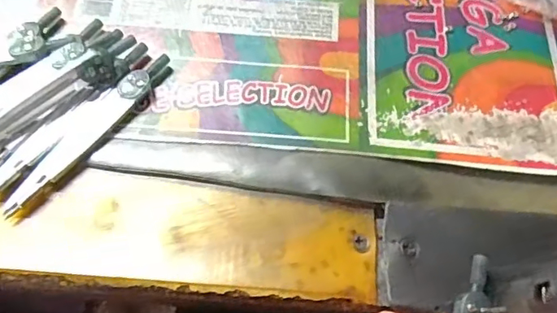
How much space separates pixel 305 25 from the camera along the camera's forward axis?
12.07 inches

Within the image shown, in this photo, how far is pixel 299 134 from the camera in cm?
27.0

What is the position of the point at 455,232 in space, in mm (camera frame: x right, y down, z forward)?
(80, 35, 239)

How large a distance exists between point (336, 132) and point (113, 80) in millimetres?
120

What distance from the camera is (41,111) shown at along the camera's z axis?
0.262 meters

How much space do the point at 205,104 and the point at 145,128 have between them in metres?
0.034

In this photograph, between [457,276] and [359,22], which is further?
[359,22]

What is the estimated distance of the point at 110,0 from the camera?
30.9 cm

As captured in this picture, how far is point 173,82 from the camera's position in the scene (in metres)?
0.288

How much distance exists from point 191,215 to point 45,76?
10.4cm

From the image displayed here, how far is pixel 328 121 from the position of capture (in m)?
0.274

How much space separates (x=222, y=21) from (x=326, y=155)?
0.349ft

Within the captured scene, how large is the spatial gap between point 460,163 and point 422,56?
6.9cm

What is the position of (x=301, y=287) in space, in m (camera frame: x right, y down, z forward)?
(0.010, 0.059, 0.238)

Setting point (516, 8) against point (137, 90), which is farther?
point (516, 8)

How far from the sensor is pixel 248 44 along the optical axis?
0.300m

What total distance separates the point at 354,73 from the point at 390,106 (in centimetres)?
2.8

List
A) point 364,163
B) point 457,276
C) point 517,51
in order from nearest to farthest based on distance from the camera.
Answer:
point 457,276 < point 364,163 < point 517,51

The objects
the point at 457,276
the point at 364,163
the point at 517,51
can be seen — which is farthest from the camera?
the point at 517,51

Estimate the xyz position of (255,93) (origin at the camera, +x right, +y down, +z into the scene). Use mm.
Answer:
(-12, -34, 282)

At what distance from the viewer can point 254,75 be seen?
0.288 m

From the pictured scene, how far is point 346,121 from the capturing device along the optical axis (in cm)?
27.4

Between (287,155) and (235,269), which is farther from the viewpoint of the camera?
(287,155)
